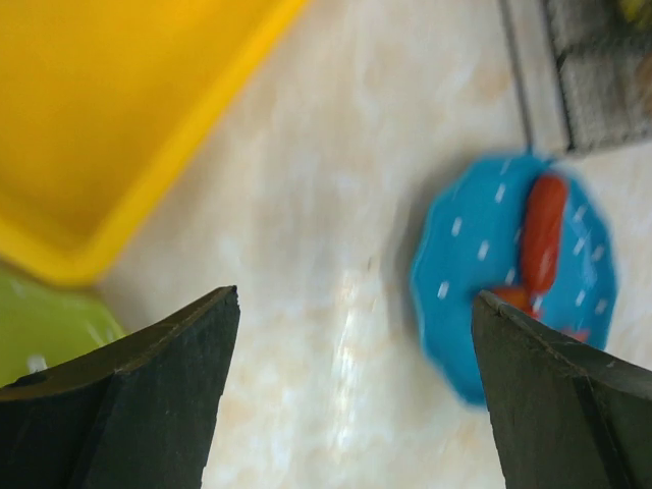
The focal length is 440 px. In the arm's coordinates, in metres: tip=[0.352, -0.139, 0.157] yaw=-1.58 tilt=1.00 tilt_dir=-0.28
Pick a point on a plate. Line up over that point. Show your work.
Plate: at (465, 264)
Spot straight below the gripper: (264, 291)
Error right in the image ≈ 0.144 m
Error up in the image ≈ 0.019 m
Image right, in the arm's axes = (cos(yaw), sin(yaw)) = (cos(-1.58), sin(-1.58)) = (-0.009, -1.000)
Image up, in the arm's axes = (-sin(yaw), cos(yaw)) = (1.000, -0.009)
Move = error right × image right + error up × image up = 0.144 × (-0.009, -1.000) + 0.019 × (1.000, -0.009) = (0.018, -0.144) m
New position = tip + move = (0.352, -0.139) + (0.018, -0.144) = (0.370, -0.283) m
Length of the move = √(0.018² + (-0.144)²) = 0.145 m
Already lined up (within 0.02 m)? 0.145 ≥ 0.02, so no
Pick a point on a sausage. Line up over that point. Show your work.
Sausage: at (548, 196)
Spot straight below the gripper: (264, 291)
Error right in the image ≈ 0.202 m
Error up in the image ≈ 0.070 m
Image right, in the arm's axes = (cos(yaw), sin(yaw)) = (cos(-1.58), sin(-1.58)) = (-0.009, -1.000)
Image up, in the arm's axes = (-sin(yaw), cos(yaw)) = (1.000, -0.009)
Move = error right × image right + error up × image up = 0.202 × (-0.009, -1.000) + 0.070 × (1.000, -0.009) = (0.068, -0.203) m
New position = tip + move = (0.352, -0.139) + (0.068, -0.203) = (0.420, -0.342) m
Length of the move = √(0.068² + (-0.203)²) = 0.214 m
Already lined up (within 0.02 m)? 0.214 ≥ 0.02, so no
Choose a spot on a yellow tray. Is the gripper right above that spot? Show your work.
Yellow tray: at (74, 91)
Spot straight below the gripper: (264, 291)
Error right in the image ≈ -0.108 m
Error up in the image ≈ 0.108 m
Image right, in the arm's axes = (cos(yaw), sin(yaw)) = (cos(-1.58), sin(-1.58)) = (-0.009, -1.000)
Image up, in the arm's axes = (-sin(yaw), cos(yaw)) = (1.000, -0.009)
Move = error right × image right + error up × image up = -0.108 × (-0.009, -1.000) + 0.108 × (1.000, -0.009) = (0.109, 0.107) m
New position = tip + move = (0.352, -0.139) + (0.109, 0.107) = (0.461, -0.032) m
Length of the move = √(0.109² + 0.107²) = 0.153 m
Lined up (within 0.02 m)? 0.153 ≥ 0.02, so no
